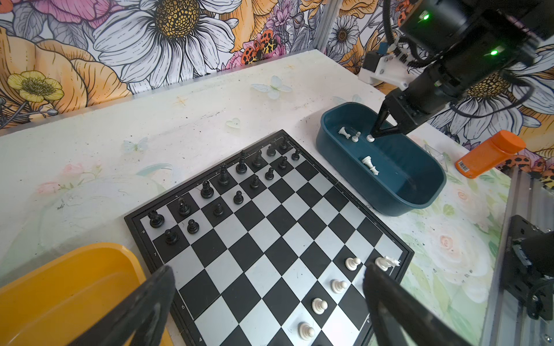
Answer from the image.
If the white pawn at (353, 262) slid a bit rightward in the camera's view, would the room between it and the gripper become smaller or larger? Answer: Larger.
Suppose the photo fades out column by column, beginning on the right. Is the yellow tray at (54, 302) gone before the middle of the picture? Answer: No.
